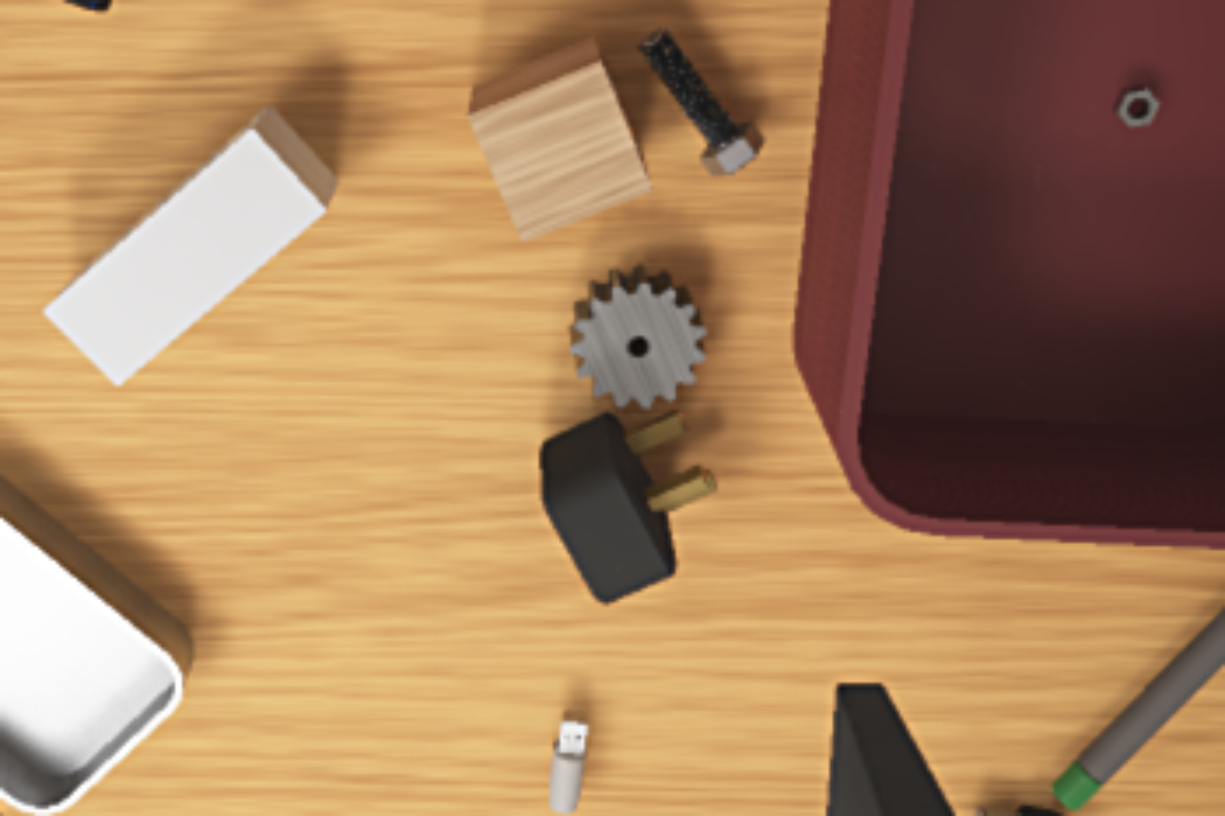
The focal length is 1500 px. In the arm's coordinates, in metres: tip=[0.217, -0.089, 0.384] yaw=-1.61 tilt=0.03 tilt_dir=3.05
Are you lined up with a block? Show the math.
Block: pixel (194, 246)
Spot straight below the gripper: (489, 65)
Gap right in the picture ≈ -0.081 m
Gap up in the picture ≈ -0.044 m
Picture right, in the arm's axes = (cos(yaw), sin(yaw)) = (cos(-1.61), sin(-1.61)) = (-0.039, -0.999)
Picture up, in the arm's axes = (-sin(yaw), cos(yaw)) = (0.999, -0.039)
Move = gap right × picture right + gap up × picture up = -0.081 × (-0.039, -0.999) + (-0.044) × (0.999, -0.039) = (-0.041, 0.083) m
New position = tip + move = (0.217, -0.089) + (-0.041, 0.083) = (0.176, -0.006) m
Length of the move = √((-0.041)² + 0.083²) = 0.093 m
Lined up (within 0.02 m)? 0.093 ≥ 0.02, so no
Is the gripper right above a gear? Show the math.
Gear: pixel (638, 337)
Spot straight below the gripper: (489, 65)
Gap right in the picture ≈ 0.043 m
Gap up in the picture ≈ -0.081 m
Picture right, in the arm's axes = (cos(yaw), sin(yaw)) = (cos(-1.61), sin(-1.61)) = (-0.039, -0.999)
Picture up, in the arm's axes = (-sin(yaw), cos(yaw)) = (0.999, -0.039)
Move = gap right × picture right + gap up × picture up = 0.043 × (-0.039, -0.999) + (-0.081) × (0.999, -0.039) = (-0.083, -0.040) m
New position = tip + move = (0.217, -0.089) + (-0.083, -0.040) = (0.134, -0.129) m
Length of the move = √((-0.083)² + (-0.040)²) = 0.092 m
Lined up (within 0.02 m)? 0.092 ≥ 0.02, so no
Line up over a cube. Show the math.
Cube: pixel (558, 138)
Spot straight below the gripper: (489, 65)
Gap right in the picture ≈ 0.018 m
Gap up in the picture ≈ -0.011 m
Picture right, in the arm's axes = (cos(yaw), sin(yaw)) = (cos(-1.61), sin(-1.61)) = (-0.039, -0.999)
Picture up, in the arm's axes = (-sin(yaw), cos(yaw)) = (0.999, -0.039)
Move = gap right × picture right + gap up × picture up = 0.018 × (-0.039, -0.999) + (-0.011) × (0.999, -0.039) = (-0.012, -0.018) m
New position = tip + move = (0.217, -0.089) + (-0.012, -0.018) = (0.205, -0.107) m
Length of the move = √((-0.012)² + (-0.018)²) = 0.022 m
Lined up to begin with (within 0.02 m)? 0.022 ≥ 0.02, so no
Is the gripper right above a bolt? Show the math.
Bolt: pixel (701, 106)
Spot straight below the gripper: (489, 65)
Gap right in the picture ≈ 0.058 m
Gap up in the picture ≈ -0.010 m
Picture right, in the arm's axes = (cos(yaw), sin(yaw)) = (cos(-1.61), sin(-1.61)) = (-0.039, -0.999)
Picture up, in the arm's axes = (-sin(yaw), cos(yaw)) = (0.999, -0.039)
Move = gap right × picture right + gap up × picture up = 0.058 × (-0.039, -0.999) + (-0.010) × (0.999, -0.039) = (-0.012, -0.058) m
New position = tip + move = (0.217, -0.089) + (-0.012, -0.058) = (0.205, -0.147) m
Length of the move = √((-0.012)² + (-0.058)²) = 0.059 m
Lined up (within 0.02 m)? 0.059 ≥ 0.02, so no
